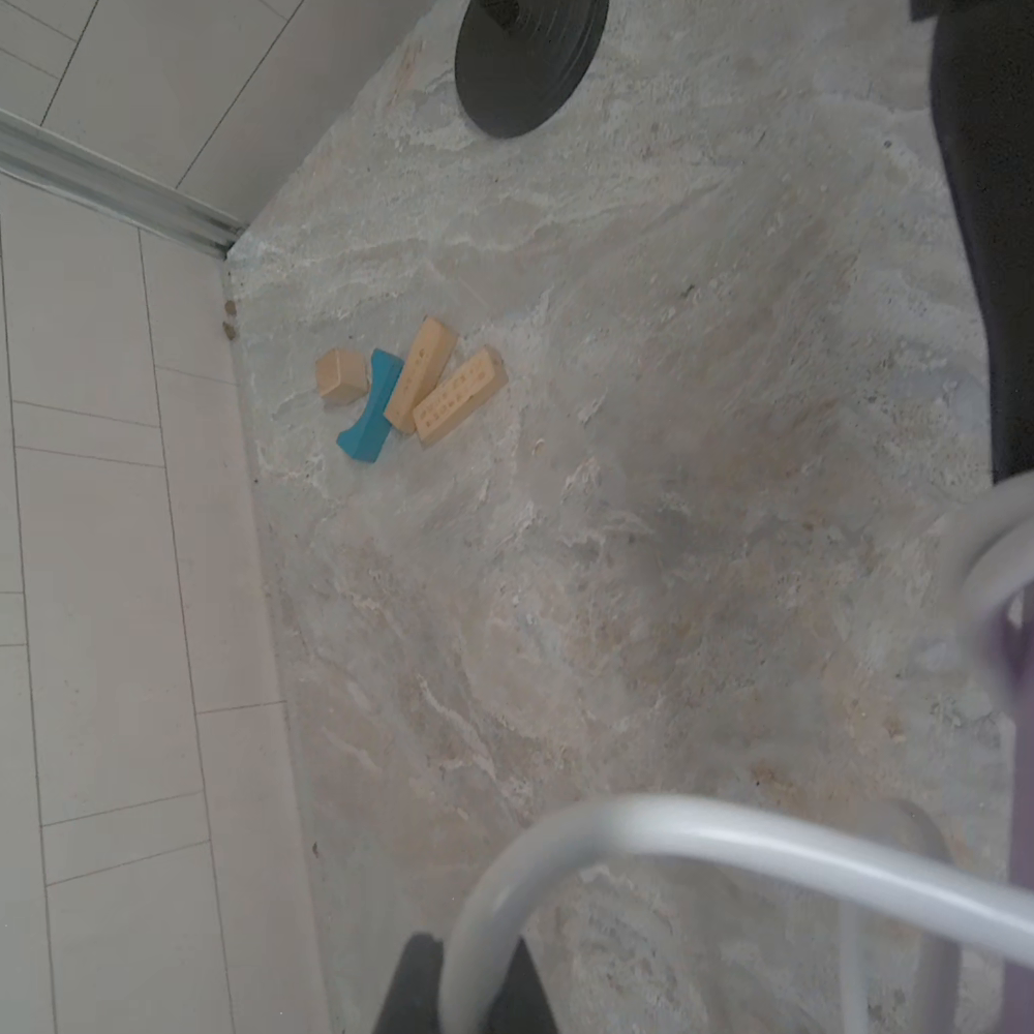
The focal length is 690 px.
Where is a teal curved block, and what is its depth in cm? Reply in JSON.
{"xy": [365, 435], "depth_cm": 52.4}
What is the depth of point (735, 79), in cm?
37.1
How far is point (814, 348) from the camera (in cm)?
33.9
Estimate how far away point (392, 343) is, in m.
0.54
